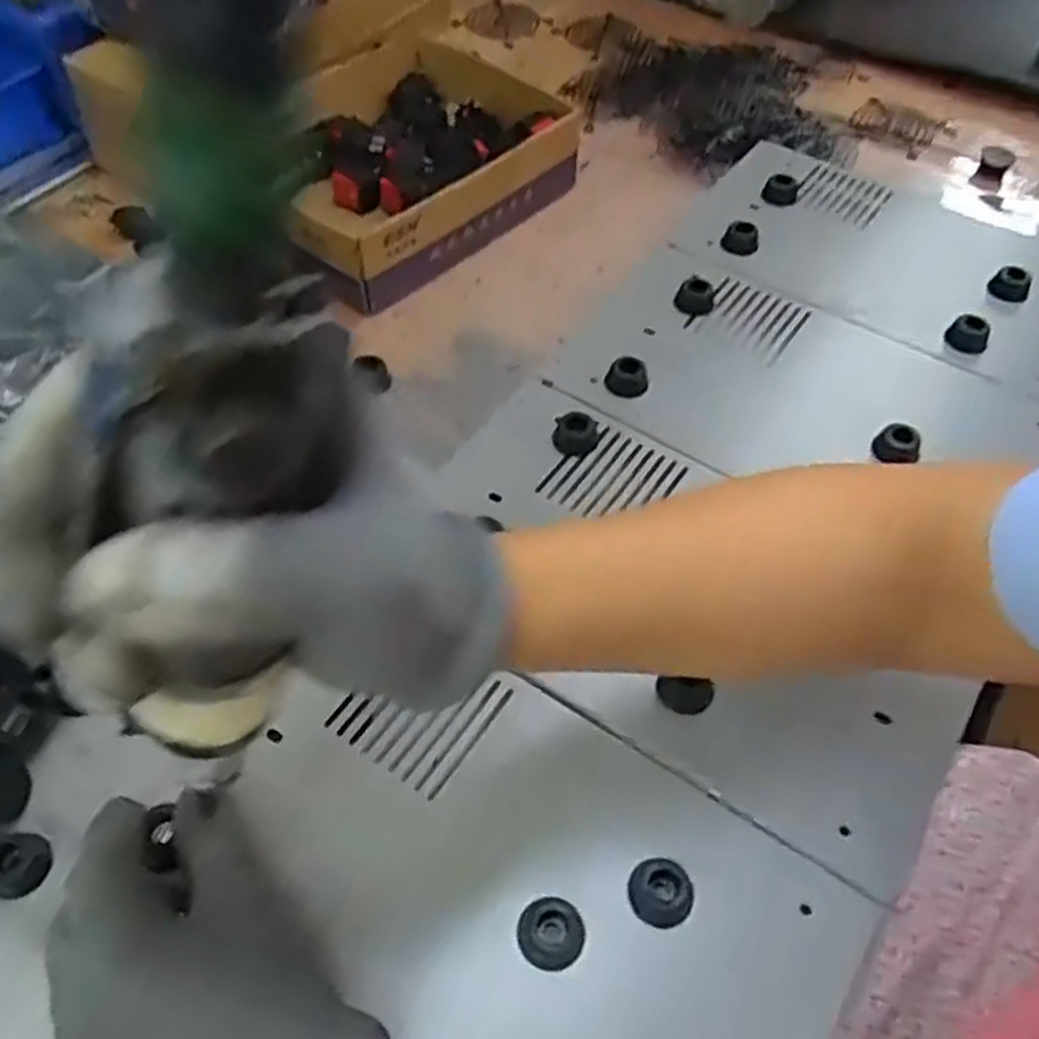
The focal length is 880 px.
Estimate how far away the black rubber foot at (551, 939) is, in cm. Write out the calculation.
Endpoints: (551, 896), (551, 972)
Real span ~ 2.8 cm
Apparent span = 972 - 896 = 76 px
Depth = focal length * real span / apparent span = 880 * 2.8 / 76 = 32.4 cm
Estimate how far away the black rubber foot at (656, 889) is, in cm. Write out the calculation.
Endpoints: (660, 857), (660, 929)
Real span ~ 2.7 cm
Apparent span = 929 - 857 = 72 px
Depth = focal length * real span / apparent span = 880 * 2.7 / 72 = 33.0 cm
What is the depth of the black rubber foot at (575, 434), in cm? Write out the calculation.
Endpoints: (551, 435), (599, 435)
Real span ~ 2.6 cm
Apparent span = 599 - 551 = 48 px
Depth = focal length * real span / apparent span = 880 * 2.6 / 48 = 47.7 cm
